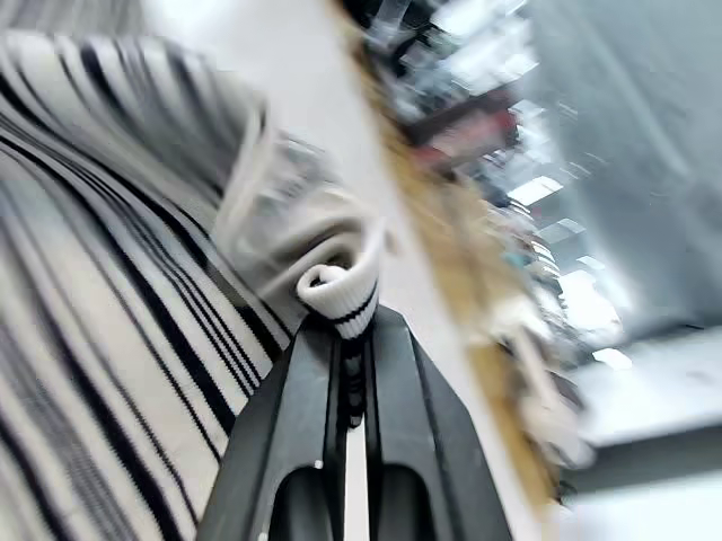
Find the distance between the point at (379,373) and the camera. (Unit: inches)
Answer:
~2.6 in
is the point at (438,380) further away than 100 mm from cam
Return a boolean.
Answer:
False
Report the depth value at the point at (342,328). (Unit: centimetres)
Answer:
~7.3 cm
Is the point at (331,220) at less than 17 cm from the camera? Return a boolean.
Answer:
True
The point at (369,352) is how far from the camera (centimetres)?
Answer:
~7.1 cm
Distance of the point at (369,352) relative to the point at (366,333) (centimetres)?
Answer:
~0.5 cm
